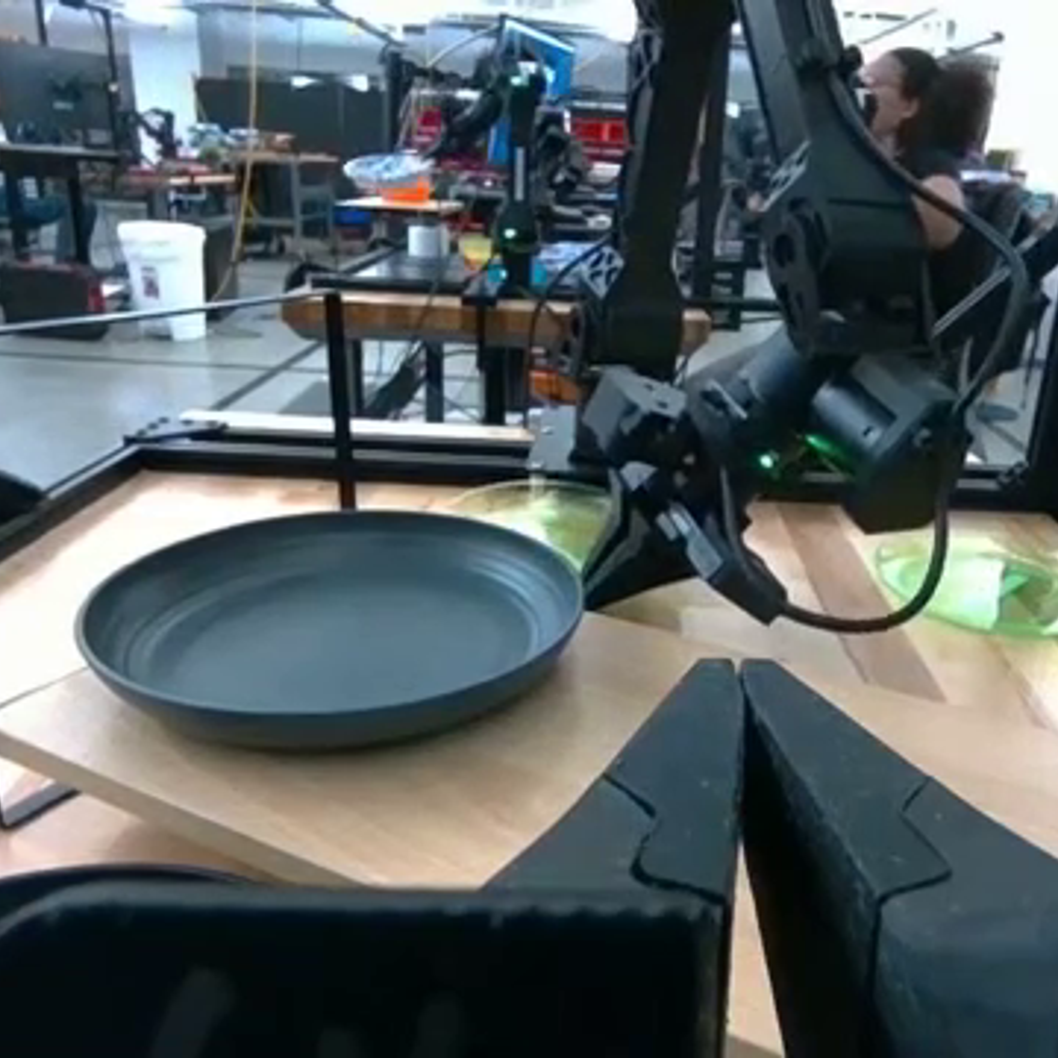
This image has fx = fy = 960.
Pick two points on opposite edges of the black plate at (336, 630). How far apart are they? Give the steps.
Actual size ≈ 18.7 cm
Opposite edges: (77, 630), (571, 630)
Apparent size = 571 - 77 = 494 px
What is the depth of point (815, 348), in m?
0.46
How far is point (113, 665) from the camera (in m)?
0.34
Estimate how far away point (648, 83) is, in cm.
60.4
